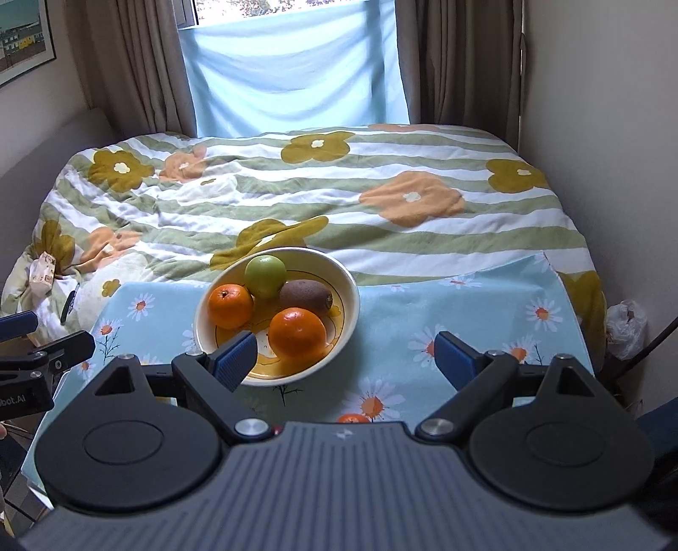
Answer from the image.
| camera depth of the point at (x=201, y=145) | 128.0 centimetres. |
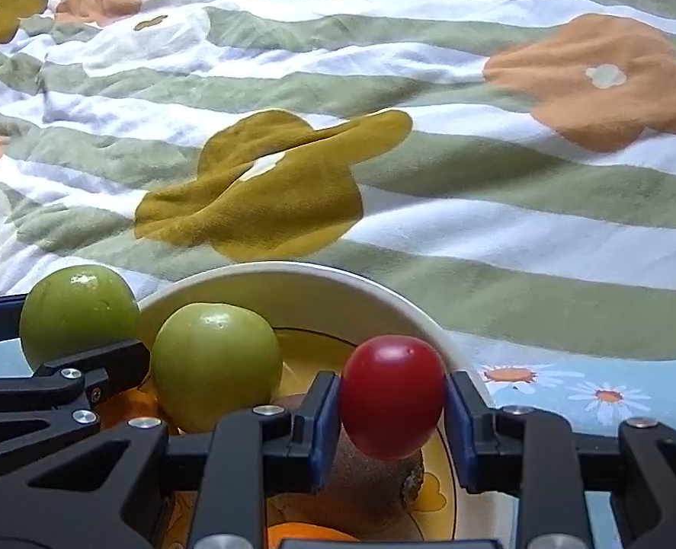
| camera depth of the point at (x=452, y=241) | 50.9 centimetres. |
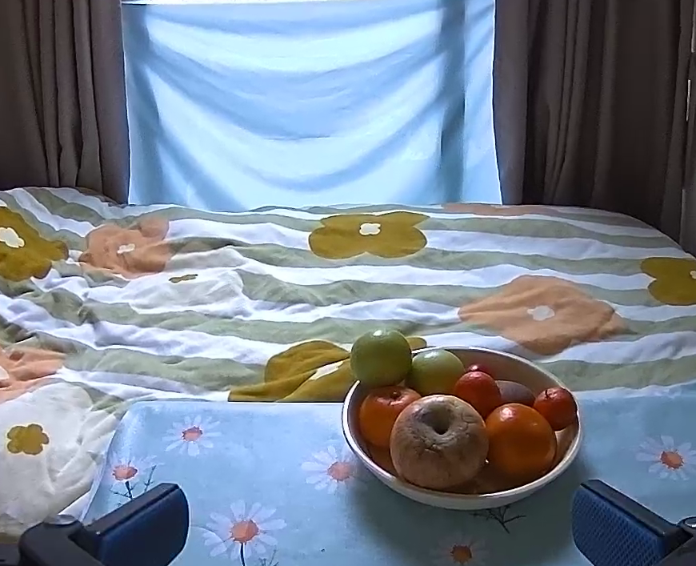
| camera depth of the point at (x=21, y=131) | 157.3 centimetres. |
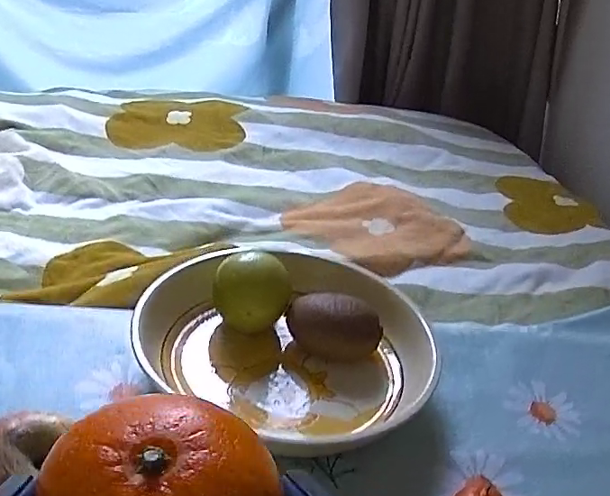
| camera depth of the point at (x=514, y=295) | 91.9 centimetres. |
